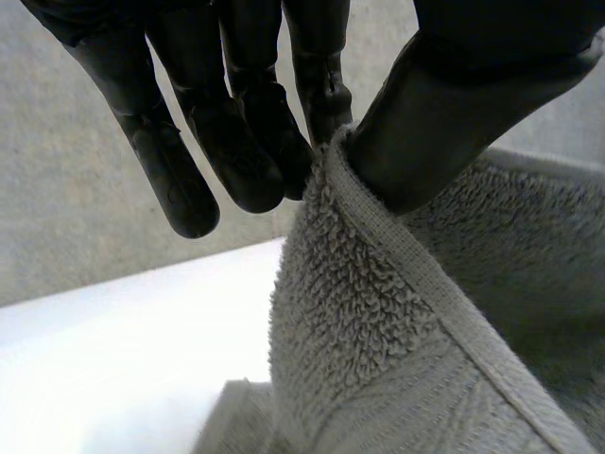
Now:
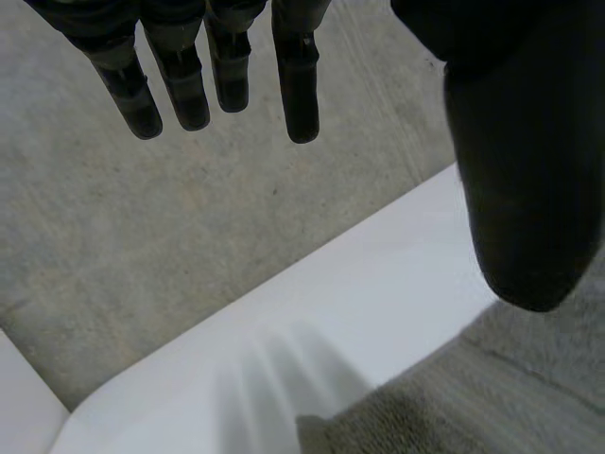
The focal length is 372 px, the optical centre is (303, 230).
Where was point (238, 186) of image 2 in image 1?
[122, 197]
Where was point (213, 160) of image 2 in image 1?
[107, 170]
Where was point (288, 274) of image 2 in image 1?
[140, 278]
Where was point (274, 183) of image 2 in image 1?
[154, 203]
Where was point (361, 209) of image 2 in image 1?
[221, 244]
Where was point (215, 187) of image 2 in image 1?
[101, 191]
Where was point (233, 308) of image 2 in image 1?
[83, 292]
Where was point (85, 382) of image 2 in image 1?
out of view
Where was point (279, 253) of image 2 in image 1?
[140, 259]
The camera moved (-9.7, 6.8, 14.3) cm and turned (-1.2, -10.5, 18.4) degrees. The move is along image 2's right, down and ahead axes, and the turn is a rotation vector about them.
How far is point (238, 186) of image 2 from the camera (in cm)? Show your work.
Same point in image 1: (122, 197)
Lens distortion: small
With the camera's turn undone = (122, 197) rotated by (1.2, 10.5, -18.4) degrees = (197, 236)
Disparity in y = 236 - 186 = 50 px
Pixels from centre = 236 - 230 = 6 px
Depth = (focal length · move down - pixels from centre · move ahead) / disparity = (372 · 6.8 - 6 · 14.3) / 50 = (2529.6 - 85.8) / 50 = 2443.8 / 50 = 48.9 cm
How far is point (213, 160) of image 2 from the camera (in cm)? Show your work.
Same point in image 1: (107, 170)
Lens distortion: small
With the camera's turn undone = (107, 170) rotated by (1.2, 10.5, -18.4) degrees = (177, 217)
Disparity in y = 217 - 160 = 57 px
Pixels from centre = 217 - 230 = -13 px
Depth = (focal length · move down - pixels from centre · move ahead) / disparity = (372 · 6.8 - (-13) · 14.3) / 57 = (2529.6 - (-185.9)) / 57 = 2715.5 / 57 = 47.6 cm
